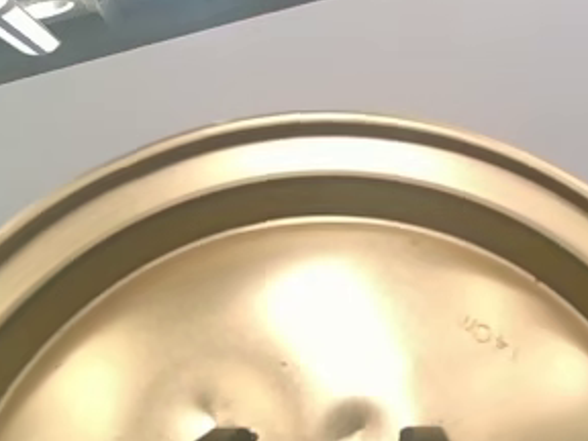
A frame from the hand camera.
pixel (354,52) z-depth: 45.4 centimeters
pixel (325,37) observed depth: 45.3 centimeters
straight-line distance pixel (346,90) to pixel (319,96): 1.6 centimeters
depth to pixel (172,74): 44.7 centimeters
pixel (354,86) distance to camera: 45.4 centimeters
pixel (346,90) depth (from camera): 45.4 centimeters
